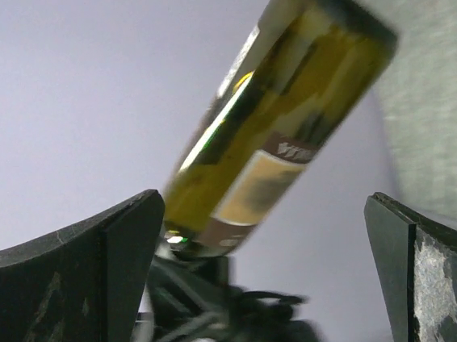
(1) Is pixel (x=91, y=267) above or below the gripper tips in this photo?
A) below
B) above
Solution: A
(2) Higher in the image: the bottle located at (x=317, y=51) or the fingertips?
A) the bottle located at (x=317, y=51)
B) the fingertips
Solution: A
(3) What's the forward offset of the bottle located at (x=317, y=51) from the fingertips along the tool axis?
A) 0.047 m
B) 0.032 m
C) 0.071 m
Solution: C
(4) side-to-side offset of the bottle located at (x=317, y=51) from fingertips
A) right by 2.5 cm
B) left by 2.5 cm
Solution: A
